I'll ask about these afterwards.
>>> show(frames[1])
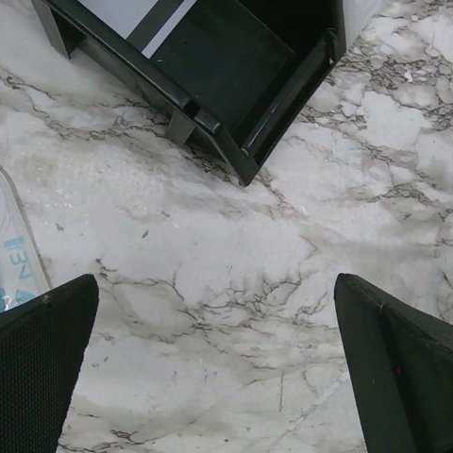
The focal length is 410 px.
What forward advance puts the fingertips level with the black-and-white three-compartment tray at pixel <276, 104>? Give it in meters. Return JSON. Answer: {"result_m": 0.143}
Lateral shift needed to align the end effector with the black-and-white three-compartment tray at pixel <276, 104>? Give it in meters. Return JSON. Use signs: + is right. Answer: {"right_m": 0.034}
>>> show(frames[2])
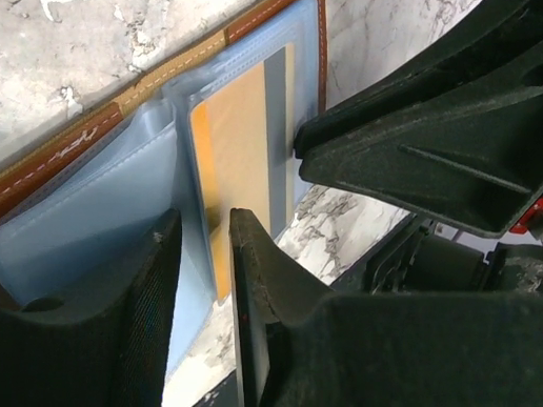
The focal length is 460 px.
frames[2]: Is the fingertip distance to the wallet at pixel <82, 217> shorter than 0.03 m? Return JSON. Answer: {"result": false}
